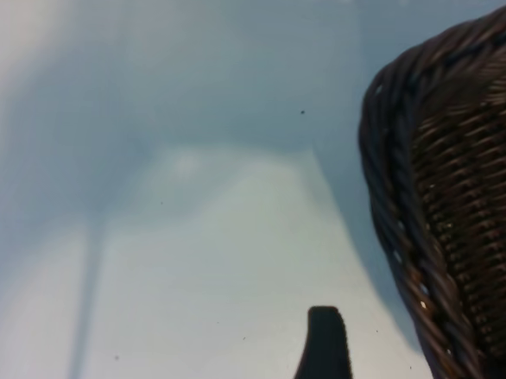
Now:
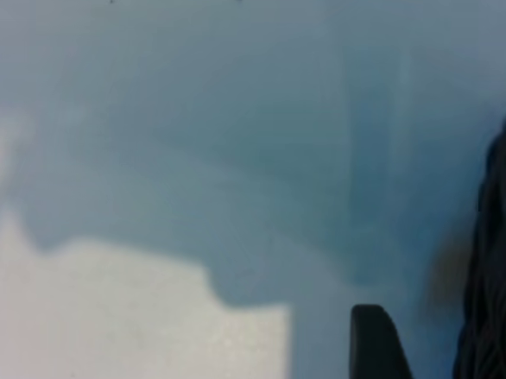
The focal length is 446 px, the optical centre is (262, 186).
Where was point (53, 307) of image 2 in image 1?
[210, 273]
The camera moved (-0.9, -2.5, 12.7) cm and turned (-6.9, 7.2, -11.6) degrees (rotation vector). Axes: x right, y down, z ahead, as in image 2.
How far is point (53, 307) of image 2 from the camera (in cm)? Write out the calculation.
In image 1: (210, 273)
Lens distortion: small
With the camera's turn undone = (210, 273) rotated by (6.9, -7.2, 11.6) degrees = (142, 202)
Parallax in y = 202 - 307 = -105 px
Pixels from centre = 202 - 186 = 16 px
Depth = (focal length * move down - pixels from centre * move ahead) / parallax = (446 * (-2.5) - 16 * 12.7) / (-105) = (-1115 - 203.2) / (-105) = -1318.2 / (-105) = 12.6 cm
